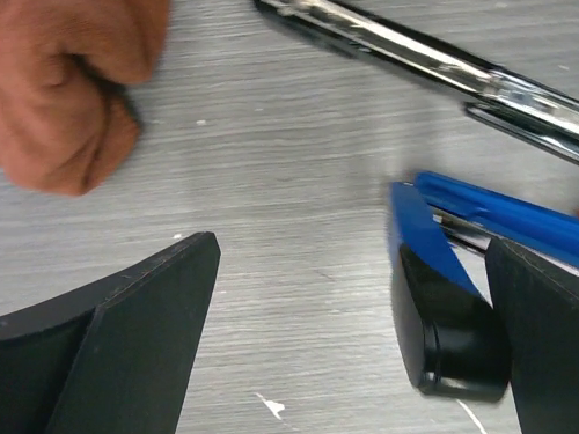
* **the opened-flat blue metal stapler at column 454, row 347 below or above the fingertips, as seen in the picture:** below
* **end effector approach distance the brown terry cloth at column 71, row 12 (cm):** 11
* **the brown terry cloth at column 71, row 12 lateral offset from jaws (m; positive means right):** -0.13
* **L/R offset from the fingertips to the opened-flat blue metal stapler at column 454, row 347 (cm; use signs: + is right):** +3
